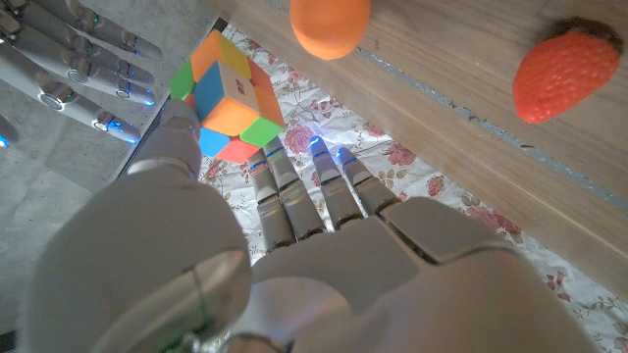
Distance of pixel <502, 233> from camera < 26 cm?
No

Pixel <433, 249> is how far from the camera, in cm?
6.1

What depth would a depth sensor at the camera report for pixel <396, 210>, in cm?
8.4

From where this photo was taken, how far away is the red strawberry-shaped toy at pixel <567, 73>, in cm?
12.2

The cube at pixel <228, 98> — depth, in cm?
11.1

So how far away from us is pixel <402, 274> in this picture, in cm?
5.7

Say how far the red strawberry-shaped toy at pixel <567, 73> is from the cube at pixel <228, 98>. [cm]
18.5

